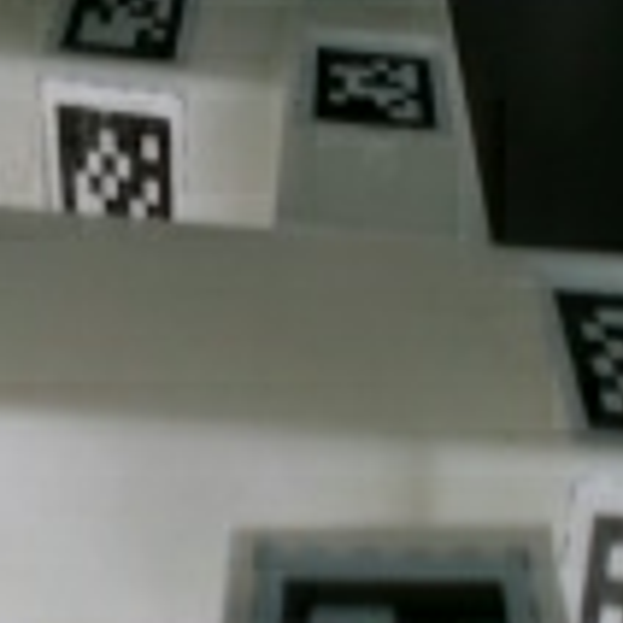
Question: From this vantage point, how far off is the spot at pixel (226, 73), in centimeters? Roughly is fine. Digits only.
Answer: 16

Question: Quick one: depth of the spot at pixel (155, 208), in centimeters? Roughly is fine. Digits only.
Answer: 17

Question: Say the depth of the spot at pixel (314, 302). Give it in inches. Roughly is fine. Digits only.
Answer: 5

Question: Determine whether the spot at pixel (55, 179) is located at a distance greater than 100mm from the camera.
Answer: yes

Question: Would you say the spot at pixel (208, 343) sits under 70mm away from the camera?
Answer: no

